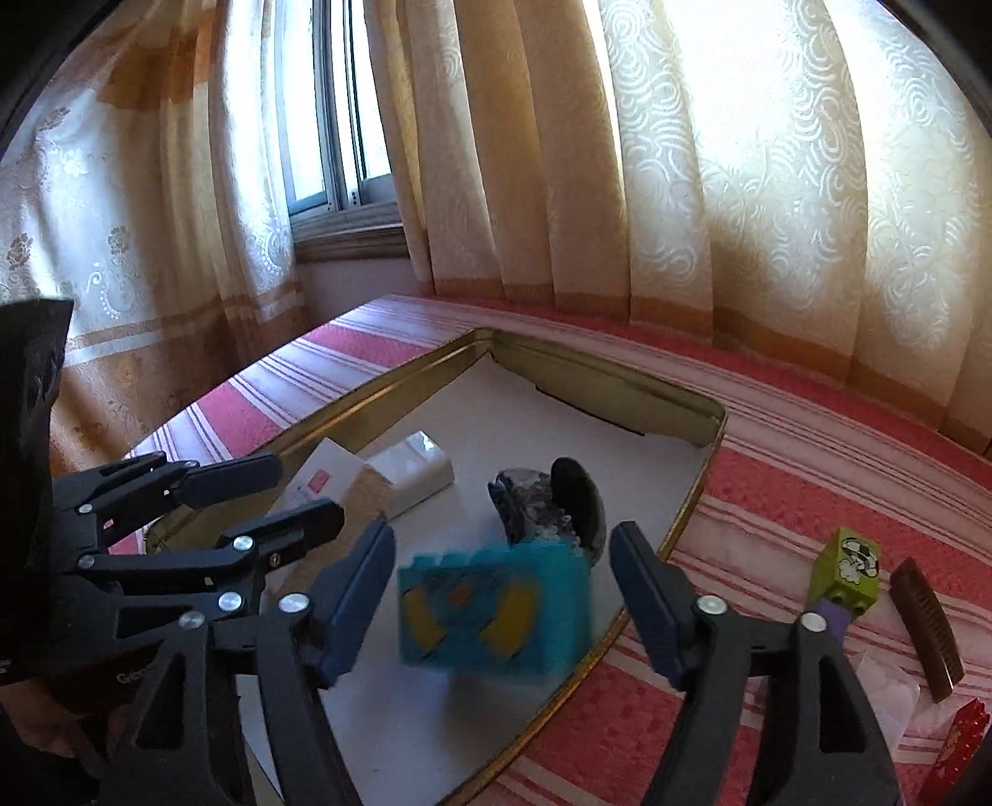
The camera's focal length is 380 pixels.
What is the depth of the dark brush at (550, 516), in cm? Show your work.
True span ~ 4.6 cm
Edges: (503, 527), (603, 505)
Span in the image = sqrt((603 - 503)**2 + (527 - 505)**2) = 102 px
Depth = focal length * true span / span in the image = 380 * 4.6 / 102 = 17.1 cm
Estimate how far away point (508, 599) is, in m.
0.112
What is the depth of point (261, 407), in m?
0.328
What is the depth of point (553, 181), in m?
0.329
